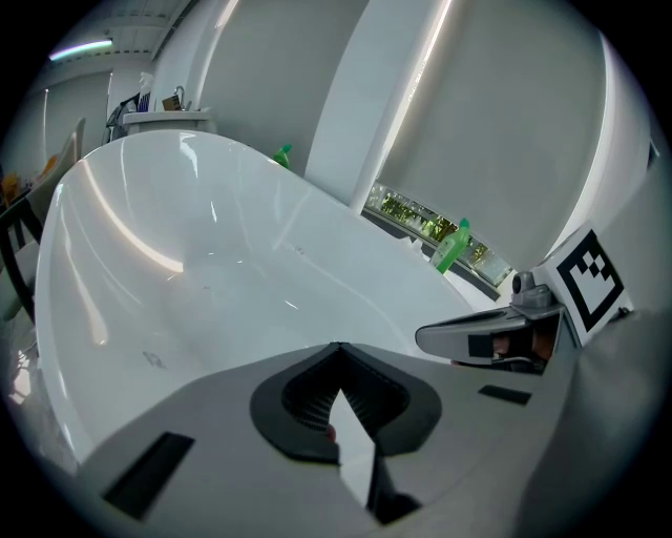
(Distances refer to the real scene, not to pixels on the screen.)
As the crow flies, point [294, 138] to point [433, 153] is 605 mm.
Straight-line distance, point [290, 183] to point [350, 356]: 537 mm.
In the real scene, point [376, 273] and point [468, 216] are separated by 416 mm, point to point.
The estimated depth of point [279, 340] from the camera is 483 mm.
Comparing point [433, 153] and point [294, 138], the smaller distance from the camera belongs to point [433, 153].
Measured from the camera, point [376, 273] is 439 mm away.
